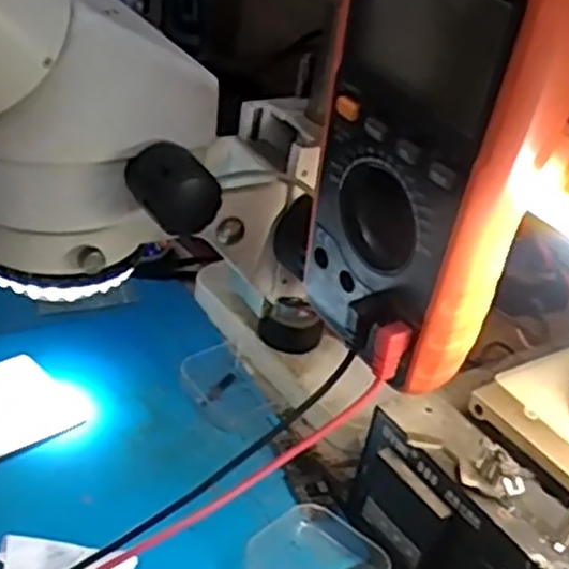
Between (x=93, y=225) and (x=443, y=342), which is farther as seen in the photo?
(x=93, y=225)

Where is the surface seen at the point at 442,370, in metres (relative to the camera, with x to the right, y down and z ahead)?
(0.065, 0.036, 0.328)

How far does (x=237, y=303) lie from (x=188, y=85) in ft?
0.818

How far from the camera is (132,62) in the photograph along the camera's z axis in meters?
0.312

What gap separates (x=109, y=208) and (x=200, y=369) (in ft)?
0.624

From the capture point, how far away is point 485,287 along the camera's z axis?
0.310 meters

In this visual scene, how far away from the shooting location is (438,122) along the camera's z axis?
27.2 centimetres

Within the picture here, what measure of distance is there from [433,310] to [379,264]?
3.2 cm

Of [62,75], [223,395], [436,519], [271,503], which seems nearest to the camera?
[62,75]

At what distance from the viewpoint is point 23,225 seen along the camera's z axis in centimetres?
35.4

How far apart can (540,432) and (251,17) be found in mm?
697

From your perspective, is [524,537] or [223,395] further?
[223,395]

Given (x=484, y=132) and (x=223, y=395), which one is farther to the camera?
(x=223, y=395)

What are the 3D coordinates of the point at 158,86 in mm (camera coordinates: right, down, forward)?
(-51, -79, 324)

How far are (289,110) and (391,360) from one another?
20.2cm

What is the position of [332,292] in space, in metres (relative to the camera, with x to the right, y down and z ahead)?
(0.021, 0.004, 0.358)

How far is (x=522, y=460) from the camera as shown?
14.96 inches

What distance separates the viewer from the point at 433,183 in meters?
0.283

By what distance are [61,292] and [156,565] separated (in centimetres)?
14.8

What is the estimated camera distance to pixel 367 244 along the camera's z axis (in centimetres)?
32.9

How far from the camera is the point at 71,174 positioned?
33.5 cm

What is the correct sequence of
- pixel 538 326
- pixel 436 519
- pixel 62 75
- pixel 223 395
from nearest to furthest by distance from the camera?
pixel 62 75
pixel 436 519
pixel 223 395
pixel 538 326

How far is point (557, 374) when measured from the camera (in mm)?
414
